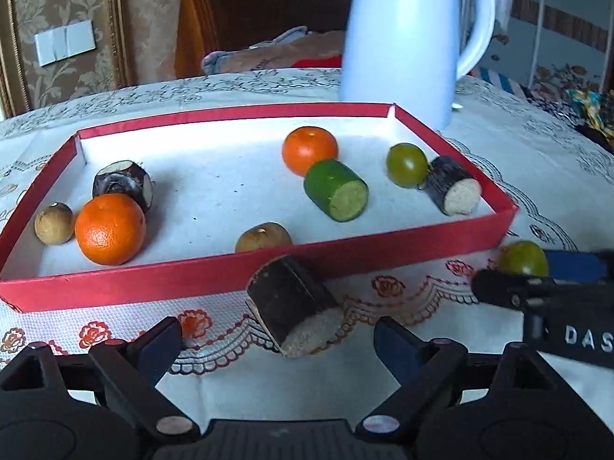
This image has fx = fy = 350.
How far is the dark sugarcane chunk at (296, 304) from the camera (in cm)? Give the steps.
Actual size ≈ 3.2 cm
Edges: (262, 328), (325, 285)
Size in pixels = sqrt((325 - 262)^2 + (328 - 285)^2) = 76 px
Distance = focal length * actual size / size in pixels = 350 * 3.2 / 76 = 14.7 cm
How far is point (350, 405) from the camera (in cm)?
13.3
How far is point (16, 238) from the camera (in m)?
0.178
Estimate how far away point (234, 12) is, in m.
1.100
